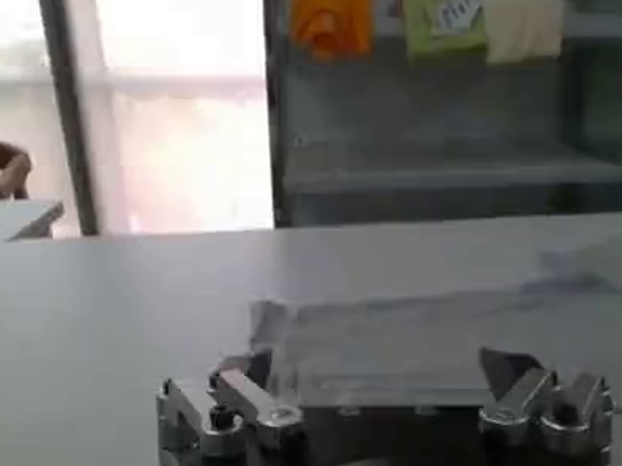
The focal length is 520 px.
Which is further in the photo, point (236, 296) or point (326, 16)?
point (326, 16)

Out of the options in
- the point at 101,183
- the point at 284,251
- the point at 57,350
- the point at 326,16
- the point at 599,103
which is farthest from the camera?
the point at 101,183

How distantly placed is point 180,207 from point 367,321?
1.529 meters

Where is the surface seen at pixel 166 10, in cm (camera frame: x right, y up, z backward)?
(-46.4, 71.8, -170.1)

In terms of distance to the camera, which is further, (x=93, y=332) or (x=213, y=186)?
(x=213, y=186)

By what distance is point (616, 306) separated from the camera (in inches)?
19.84

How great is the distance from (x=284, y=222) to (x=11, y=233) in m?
0.976

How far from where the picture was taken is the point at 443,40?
1.174 metres

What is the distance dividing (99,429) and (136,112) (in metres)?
1.607

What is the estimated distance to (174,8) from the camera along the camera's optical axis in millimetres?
1700

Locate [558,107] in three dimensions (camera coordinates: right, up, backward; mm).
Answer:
(798, 404, -1619)

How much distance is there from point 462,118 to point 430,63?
202 mm

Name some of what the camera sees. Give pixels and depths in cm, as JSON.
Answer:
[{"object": "T-shirt", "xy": [518, 329], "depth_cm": 47.0}]

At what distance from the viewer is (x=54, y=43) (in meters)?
1.736

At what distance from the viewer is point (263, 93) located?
69.69 inches

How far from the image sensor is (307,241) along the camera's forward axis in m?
0.699

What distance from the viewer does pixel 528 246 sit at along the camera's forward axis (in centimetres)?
65.6

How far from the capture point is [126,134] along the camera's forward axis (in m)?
1.841
